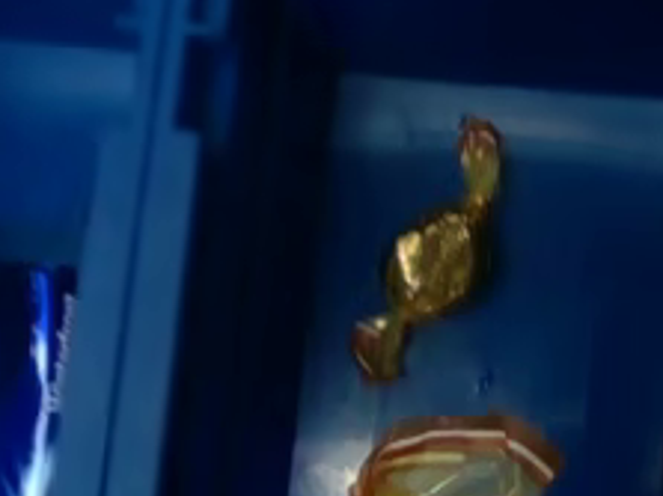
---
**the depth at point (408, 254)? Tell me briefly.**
7.9 inches.

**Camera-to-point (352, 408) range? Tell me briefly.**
Looks like 8.2 inches.

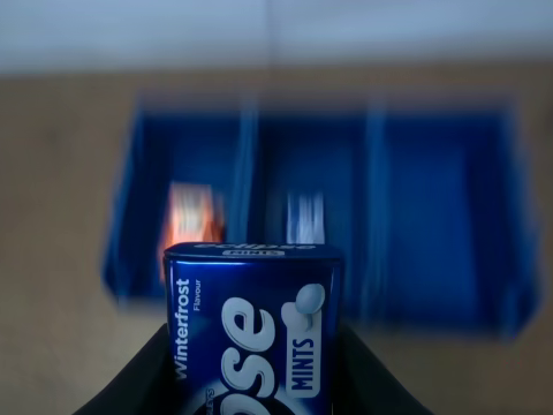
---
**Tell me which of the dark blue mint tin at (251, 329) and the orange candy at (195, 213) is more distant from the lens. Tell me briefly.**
Probably the orange candy.

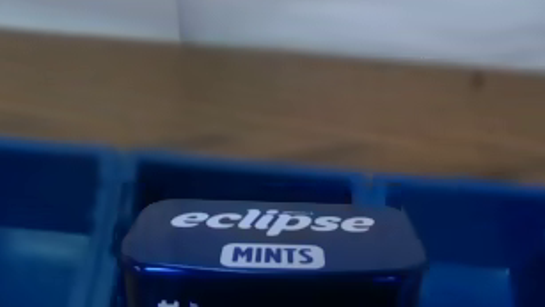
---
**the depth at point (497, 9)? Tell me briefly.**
That's 11.9 inches.

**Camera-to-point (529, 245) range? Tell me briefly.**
Estimated at 10.5 inches.

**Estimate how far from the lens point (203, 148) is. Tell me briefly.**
Approximately 12.8 inches.

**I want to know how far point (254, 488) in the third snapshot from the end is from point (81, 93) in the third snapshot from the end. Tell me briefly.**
I get 3.9 inches.

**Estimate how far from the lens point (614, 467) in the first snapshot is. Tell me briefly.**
Roughly 7.8 inches from the viewpoint.

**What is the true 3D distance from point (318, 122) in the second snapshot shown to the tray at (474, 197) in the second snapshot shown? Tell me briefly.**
5.8 inches or so.

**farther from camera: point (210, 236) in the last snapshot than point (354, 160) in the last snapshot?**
Nope

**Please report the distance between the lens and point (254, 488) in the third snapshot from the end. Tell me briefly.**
Roughly 7.1 inches from the viewpoint.

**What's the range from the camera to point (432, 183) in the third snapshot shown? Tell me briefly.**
Depth: 9.1 inches.

